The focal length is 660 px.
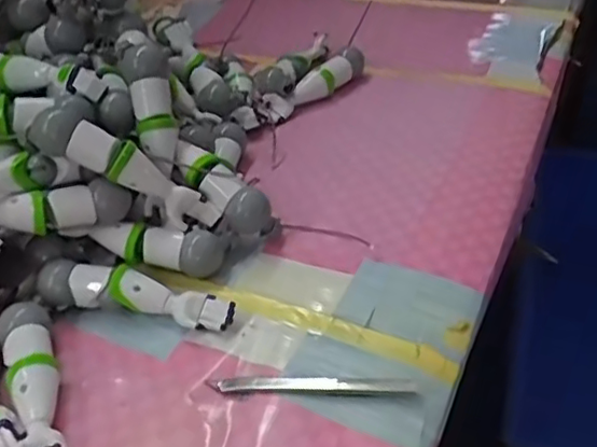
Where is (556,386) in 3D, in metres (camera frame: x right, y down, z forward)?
(0.500, 0.315, 1.285)

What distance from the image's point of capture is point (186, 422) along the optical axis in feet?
1.364

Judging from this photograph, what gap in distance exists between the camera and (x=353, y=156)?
24.41 inches

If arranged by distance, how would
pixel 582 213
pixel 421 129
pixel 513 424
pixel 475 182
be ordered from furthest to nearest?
pixel 513 424 > pixel 582 213 > pixel 421 129 > pixel 475 182

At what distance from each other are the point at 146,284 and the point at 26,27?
0.975 feet

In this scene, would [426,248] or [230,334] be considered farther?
[426,248]

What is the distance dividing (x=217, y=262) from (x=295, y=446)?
0.169m

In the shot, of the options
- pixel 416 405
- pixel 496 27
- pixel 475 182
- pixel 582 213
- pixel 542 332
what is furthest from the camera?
pixel 542 332

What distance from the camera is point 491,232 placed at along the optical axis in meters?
0.540

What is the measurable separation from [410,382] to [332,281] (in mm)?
110

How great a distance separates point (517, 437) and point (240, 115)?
1024 millimetres

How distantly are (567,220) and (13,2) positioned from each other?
0.808m

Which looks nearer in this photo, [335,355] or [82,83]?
[335,355]

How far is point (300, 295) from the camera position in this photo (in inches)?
19.43

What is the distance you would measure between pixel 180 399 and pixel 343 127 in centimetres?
33.8

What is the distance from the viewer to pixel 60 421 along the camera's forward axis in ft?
1.397

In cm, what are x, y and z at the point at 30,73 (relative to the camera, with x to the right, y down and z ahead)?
(-21.8, -12.2, 53.6)

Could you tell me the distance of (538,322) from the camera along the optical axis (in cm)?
120.9

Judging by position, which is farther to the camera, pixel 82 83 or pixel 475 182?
pixel 475 182

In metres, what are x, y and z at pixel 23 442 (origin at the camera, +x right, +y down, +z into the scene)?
(-0.165, 0.131, 0.395)

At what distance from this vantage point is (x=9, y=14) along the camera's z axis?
617mm

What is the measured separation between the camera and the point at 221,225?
526mm

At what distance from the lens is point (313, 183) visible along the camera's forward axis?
0.590 meters
